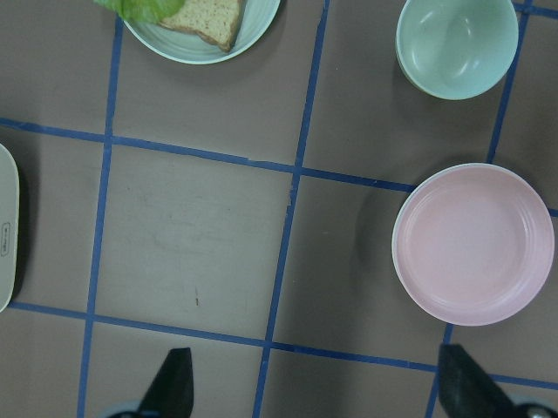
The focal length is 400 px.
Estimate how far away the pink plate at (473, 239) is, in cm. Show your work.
True span ≈ 19.9 cm
Edge pixels: (416, 302), (531, 187)
Span in the image = sqrt((531 - 416)^2 + (302 - 187)^2) = 163 px
Distance from the camera = focal length * true span / span in the image = 400 * 19.9 / 163 = 48.8 cm
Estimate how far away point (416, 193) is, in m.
0.50
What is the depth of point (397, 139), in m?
0.51
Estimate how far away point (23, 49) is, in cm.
49.5
